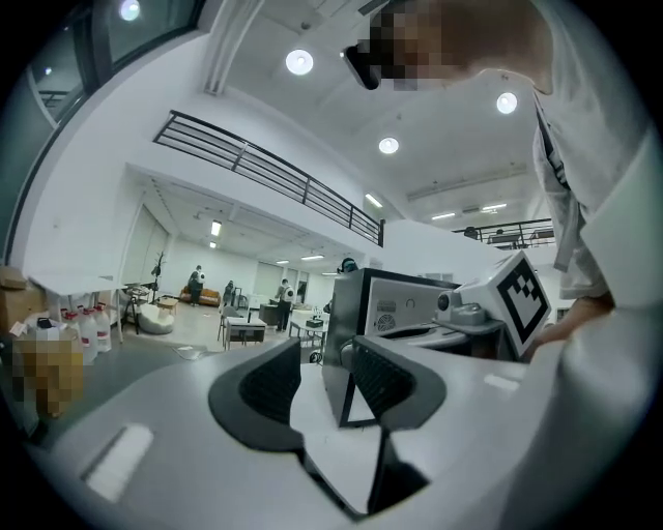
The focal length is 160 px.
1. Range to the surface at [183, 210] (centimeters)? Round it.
308 centimeters, roughly.
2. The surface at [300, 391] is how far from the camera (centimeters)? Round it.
50 centimeters.
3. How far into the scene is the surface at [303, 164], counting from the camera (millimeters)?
Roughly 3349 millimeters.
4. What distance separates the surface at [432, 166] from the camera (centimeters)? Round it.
Depth: 429 centimeters.
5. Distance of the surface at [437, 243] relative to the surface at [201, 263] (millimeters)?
approx 8117 millimeters
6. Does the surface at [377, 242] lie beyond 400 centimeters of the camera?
Yes
